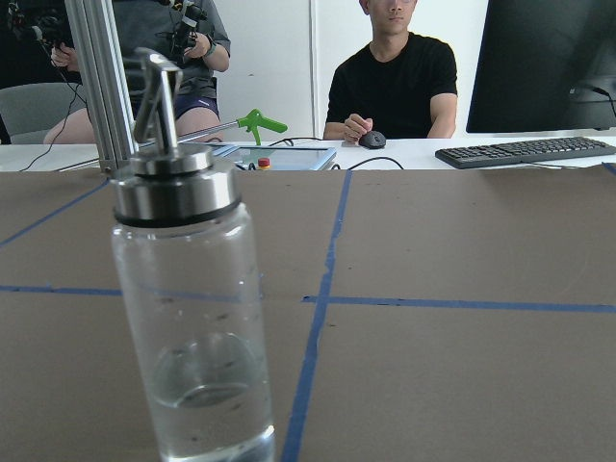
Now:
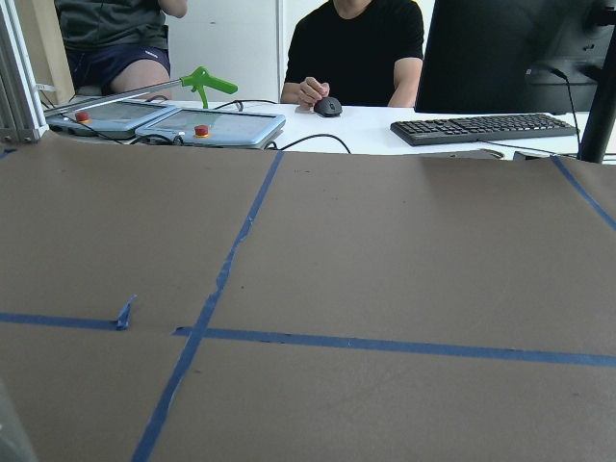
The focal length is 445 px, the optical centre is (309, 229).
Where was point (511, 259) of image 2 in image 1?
[585, 242]
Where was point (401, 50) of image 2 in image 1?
[436, 87]
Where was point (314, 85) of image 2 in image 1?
[358, 120]
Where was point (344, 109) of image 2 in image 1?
[387, 141]
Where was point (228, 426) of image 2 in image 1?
[372, 361]
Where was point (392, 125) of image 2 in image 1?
[436, 152]
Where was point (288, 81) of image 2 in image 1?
[329, 121]
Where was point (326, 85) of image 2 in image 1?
[370, 120]
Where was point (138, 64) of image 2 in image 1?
[192, 111]
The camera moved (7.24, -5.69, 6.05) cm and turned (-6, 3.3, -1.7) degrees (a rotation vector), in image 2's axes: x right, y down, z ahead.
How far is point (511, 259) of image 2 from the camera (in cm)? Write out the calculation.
In image 1: (585, 242)
Lens distortion: small
Without the rotation = (585, 242) rotated by (6, -3.3, 1.7) degrees = (551, 203)
Shift in y = 203 - 259 = -56 px
Pixels from centre = 203 - 229 = -26 px
Depth = (focal length * move down - pixels from centre * move ahead) / shift = (445 * (-5.69) - (-26) * 6.05) / (-56) = (-2532.05 - (-157.3)) / (-56) = -2374.75 / (-56) = 42.4 cm
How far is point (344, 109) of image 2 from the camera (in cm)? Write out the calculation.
In image 1: (387, 141)
Lens distortion: small
Without the rotation = (387, 141) rotated by (6, -3.3, 1.7) degrees = (366, 94)
Shift in x = 366 - 344 = 22 px
Pixels from centre = 366 - 309 = 57 px
Depth = (focal length * move right - pixels from centre * move ahead) / shift = (445 * 7.24 - 57 * 6.05) / 22 = (3221.8 - 344.85) / 22 = 2876.95 / 22 = 130.8 cm
